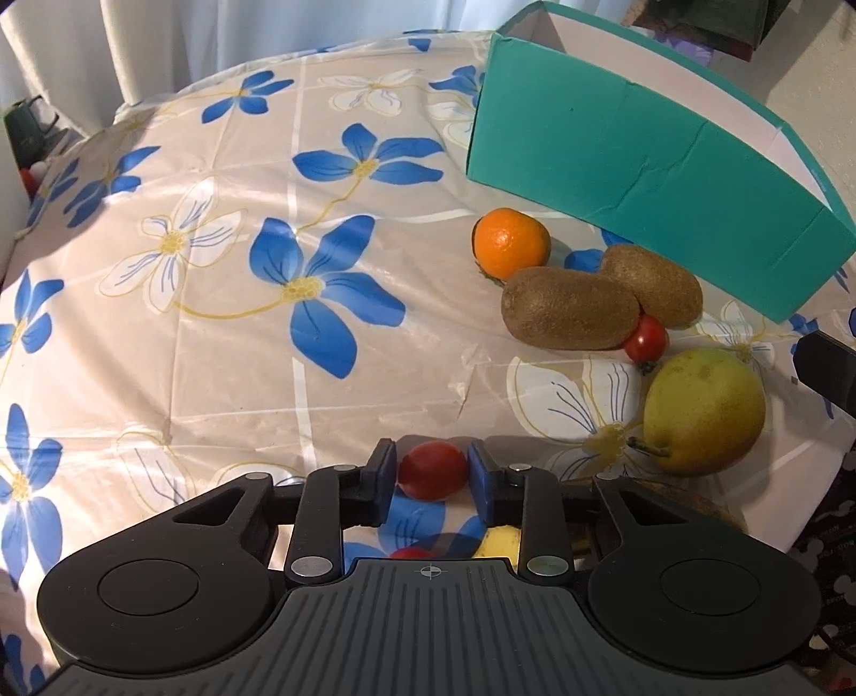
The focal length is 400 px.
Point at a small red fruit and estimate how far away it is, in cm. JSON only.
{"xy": [435, 469], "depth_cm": 13.6}
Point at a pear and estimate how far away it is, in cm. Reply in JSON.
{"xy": [705, 405], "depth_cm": 13.9}
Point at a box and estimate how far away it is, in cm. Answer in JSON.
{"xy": [598, 124], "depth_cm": 18.5}
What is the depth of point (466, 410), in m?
0.181
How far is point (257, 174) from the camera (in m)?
0.248
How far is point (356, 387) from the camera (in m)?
0.183
